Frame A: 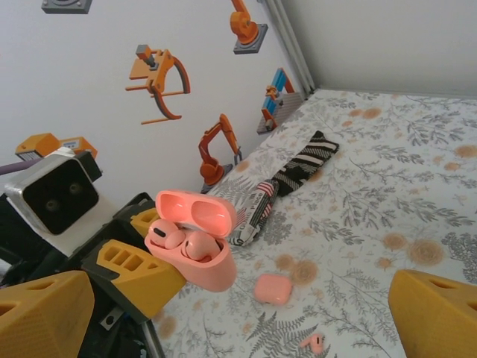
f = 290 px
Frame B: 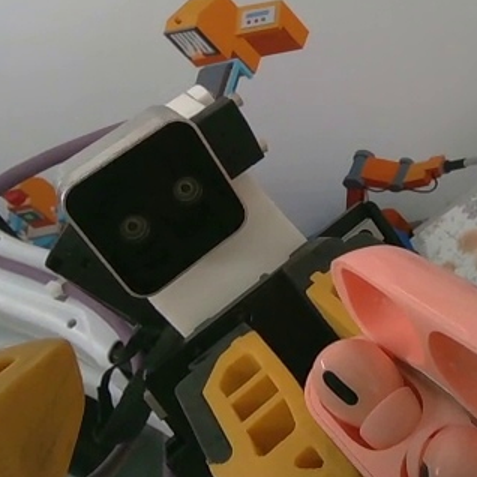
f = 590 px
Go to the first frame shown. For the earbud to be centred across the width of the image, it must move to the right.
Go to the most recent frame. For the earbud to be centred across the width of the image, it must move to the left.
